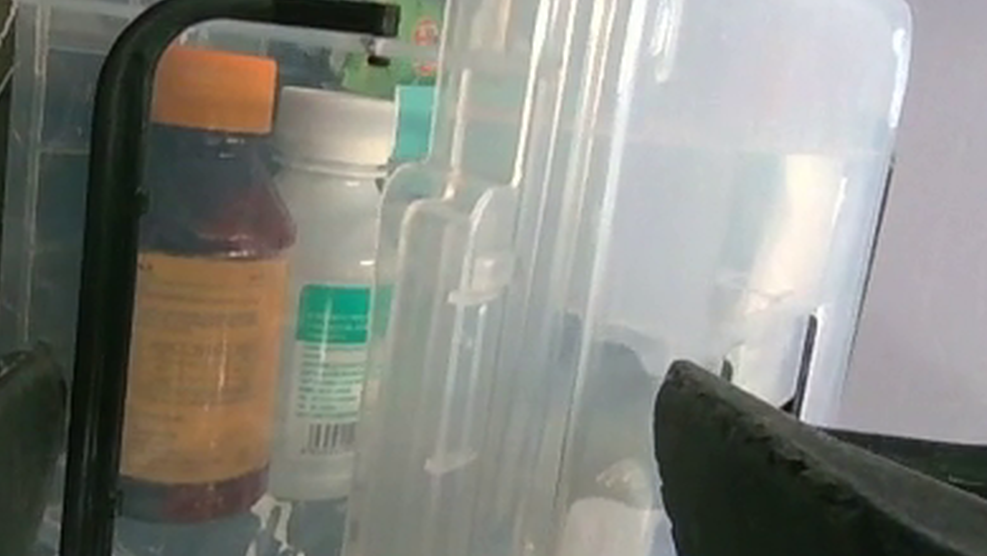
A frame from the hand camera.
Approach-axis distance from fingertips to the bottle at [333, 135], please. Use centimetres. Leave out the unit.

9.2

